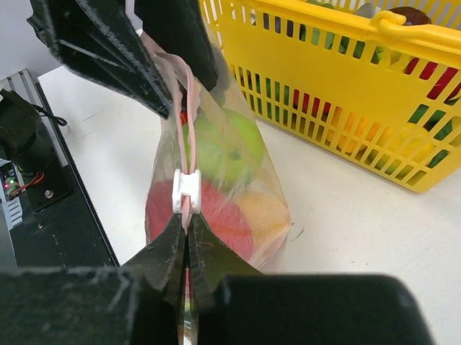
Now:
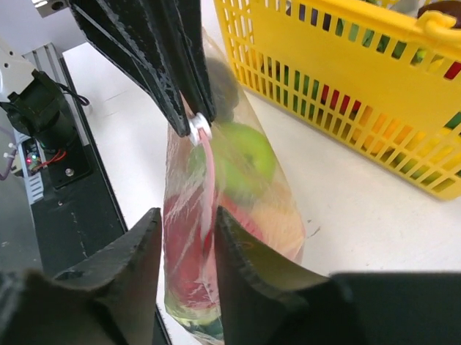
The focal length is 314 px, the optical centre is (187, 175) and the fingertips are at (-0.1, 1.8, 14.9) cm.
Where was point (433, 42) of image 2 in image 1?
[388, 39]
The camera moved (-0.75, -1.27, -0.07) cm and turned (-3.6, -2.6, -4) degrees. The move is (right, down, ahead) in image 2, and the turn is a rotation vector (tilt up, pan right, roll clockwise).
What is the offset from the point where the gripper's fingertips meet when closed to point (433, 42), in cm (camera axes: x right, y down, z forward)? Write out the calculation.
Match in image 1: (388, 39)
Lens distortion: small
Without the rotation = (388, 39) rotated by (3.6, 2.6, 4) degrees = (425, 26)
Disparity in y = 26 − 42 = -16 px
Pixels from centre = 26 − 175 = -149 px
Depth = (focal length × move down − pixels from centre × move ahead) ÷ disparity = (314 × (-1.27) − (-149) × (-0.07)) ÷ (-16) = (-398.78 − 10.43) ÷ (-16) = -409.21 ÷ (-16) = 25.6 cm
Right of the camera ≈ 20.4 cm
Down from the camera ≈ -11.0 cm
Offset = (right, down, depth) − fingertips = (20.4, -11.0, 25.6) − (-0.1, 1.8, 14.9) = (20.5, -12.8, 10.7) cm
Would the fingertips close on that exact spot? no
